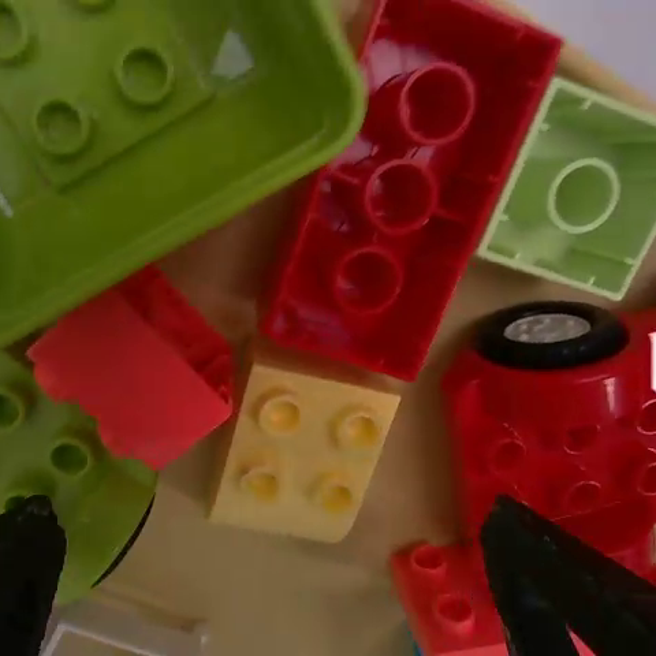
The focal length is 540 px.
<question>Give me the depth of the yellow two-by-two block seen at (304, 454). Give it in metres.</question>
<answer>0.118 metres</answer>
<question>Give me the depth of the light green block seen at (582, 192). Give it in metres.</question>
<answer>0.099 metres</answer>
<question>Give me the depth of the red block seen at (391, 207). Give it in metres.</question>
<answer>0.098 metres</answer>
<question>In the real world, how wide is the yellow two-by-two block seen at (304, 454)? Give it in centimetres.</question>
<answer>3.3 centimetres</answer>
